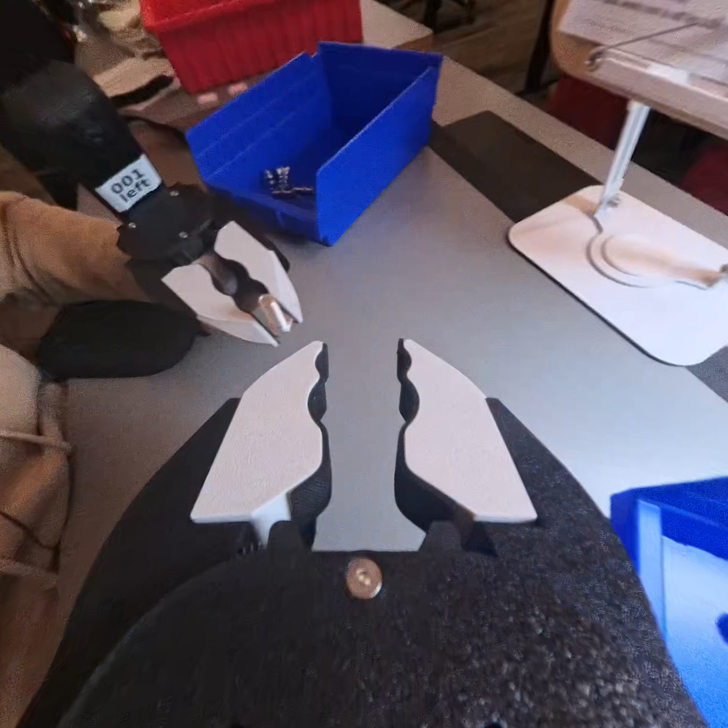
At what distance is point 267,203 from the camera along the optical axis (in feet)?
1.223

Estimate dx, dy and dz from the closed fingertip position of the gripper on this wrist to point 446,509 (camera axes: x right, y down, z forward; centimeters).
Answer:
(1.8, 3.9, -7.9)

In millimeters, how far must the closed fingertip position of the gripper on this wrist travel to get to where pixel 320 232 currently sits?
264

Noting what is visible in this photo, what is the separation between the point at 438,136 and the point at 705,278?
40.6cm

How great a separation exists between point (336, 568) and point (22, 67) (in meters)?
1.411

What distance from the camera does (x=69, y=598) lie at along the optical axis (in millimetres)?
240

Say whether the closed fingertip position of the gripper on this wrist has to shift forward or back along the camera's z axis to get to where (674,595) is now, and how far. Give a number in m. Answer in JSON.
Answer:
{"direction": "forward", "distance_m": 0.059}

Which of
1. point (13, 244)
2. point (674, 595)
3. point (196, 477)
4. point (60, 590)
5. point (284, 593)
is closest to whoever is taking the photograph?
point (284, 593)

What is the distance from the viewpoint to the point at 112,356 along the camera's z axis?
0.327 m

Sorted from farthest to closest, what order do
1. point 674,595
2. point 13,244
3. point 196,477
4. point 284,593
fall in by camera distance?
point 13,244 → point 674,595 → point 196,477 → point 284,593

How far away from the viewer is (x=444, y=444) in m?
0.078

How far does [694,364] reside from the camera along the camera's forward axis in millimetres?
275

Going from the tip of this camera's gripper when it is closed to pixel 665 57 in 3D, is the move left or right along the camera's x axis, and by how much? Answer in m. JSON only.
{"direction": "right", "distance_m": 0.206}

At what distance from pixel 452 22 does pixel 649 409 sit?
376.2cm

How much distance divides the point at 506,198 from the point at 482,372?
10.49 inches

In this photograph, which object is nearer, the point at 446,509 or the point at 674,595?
the point at 446,509

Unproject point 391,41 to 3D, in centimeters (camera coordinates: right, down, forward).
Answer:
(5.8, -67.2, 63.6)

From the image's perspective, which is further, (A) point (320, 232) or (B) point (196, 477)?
(A) point (320, 232)

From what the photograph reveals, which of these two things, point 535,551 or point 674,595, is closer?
point 535,551

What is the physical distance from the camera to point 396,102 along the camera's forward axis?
0.357 metres

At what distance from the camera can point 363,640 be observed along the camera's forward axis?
43 mm

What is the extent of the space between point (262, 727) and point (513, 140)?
624 millimetres

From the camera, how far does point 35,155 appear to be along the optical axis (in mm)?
789

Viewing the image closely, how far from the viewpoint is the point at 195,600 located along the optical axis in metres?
0.047

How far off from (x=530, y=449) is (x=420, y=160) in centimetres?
51.6

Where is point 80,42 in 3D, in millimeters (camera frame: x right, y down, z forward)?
(-811, -921, 876)

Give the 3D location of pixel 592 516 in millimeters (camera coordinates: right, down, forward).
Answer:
(47, 31, 62)
